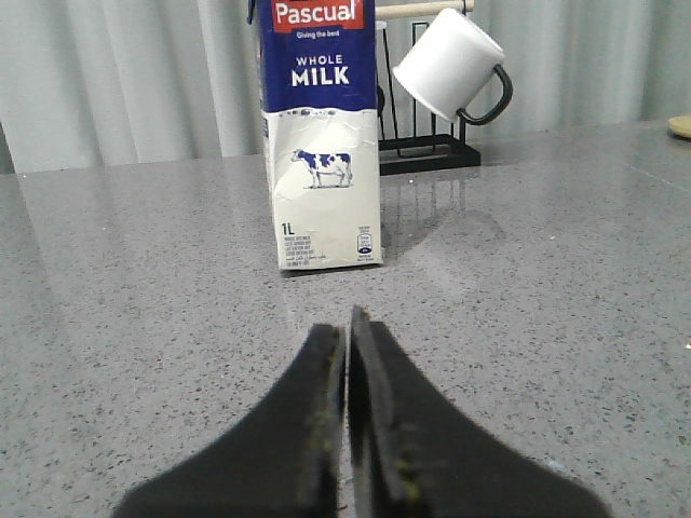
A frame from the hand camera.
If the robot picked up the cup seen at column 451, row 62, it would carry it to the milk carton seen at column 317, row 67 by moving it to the left in the frame.
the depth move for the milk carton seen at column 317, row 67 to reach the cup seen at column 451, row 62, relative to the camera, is farther
